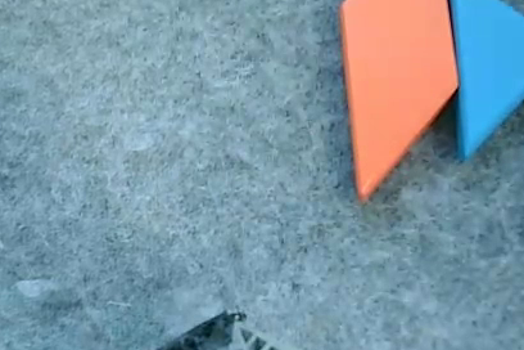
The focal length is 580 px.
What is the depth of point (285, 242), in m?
0.143
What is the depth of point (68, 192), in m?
0.154
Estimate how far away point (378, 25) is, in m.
0.137
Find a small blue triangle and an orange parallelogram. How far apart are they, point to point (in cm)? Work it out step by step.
Small blue triangle: at (506, 55), depth ≈ 13.1 cm
Orange parallelogram: at (394, 18), depth ≈ 13.7 cm
Difference in the image plane ≈ 2.6 cm
Depth difference = 13.7 - 13.1 = 0.6 cm
Distance = sqrt(difference in the image plane^2 + depth difference^2) = sqrt(2.6^2 + 0.6^2) = 2.7 cm
